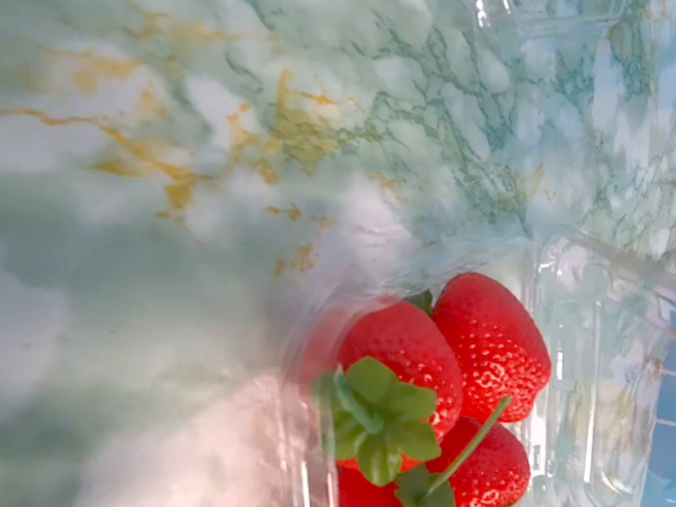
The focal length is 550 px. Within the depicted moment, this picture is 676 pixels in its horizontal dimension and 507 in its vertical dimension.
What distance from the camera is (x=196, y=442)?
121mm

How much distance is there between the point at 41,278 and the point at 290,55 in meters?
0.07

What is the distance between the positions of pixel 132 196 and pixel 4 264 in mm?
24

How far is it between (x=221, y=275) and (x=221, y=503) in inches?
2.01

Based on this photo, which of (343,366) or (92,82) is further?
(343,366)

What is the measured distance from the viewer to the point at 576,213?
0.28 metres

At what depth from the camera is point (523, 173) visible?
0.752 feet

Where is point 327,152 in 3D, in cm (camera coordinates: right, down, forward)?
(-0.2, -2.3, 14.3)

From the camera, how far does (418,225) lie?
17.6 cm

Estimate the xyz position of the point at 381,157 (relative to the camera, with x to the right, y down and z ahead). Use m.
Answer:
(0.013, -0.025, 0.159)

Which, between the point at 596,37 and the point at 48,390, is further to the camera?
the point at 596,37

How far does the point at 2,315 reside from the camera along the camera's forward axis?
0.09 meters

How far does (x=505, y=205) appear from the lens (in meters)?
0.22

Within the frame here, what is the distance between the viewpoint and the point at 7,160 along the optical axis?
0.09m

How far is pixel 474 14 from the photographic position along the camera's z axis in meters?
0.19

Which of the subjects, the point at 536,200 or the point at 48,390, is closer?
the point at 48,390
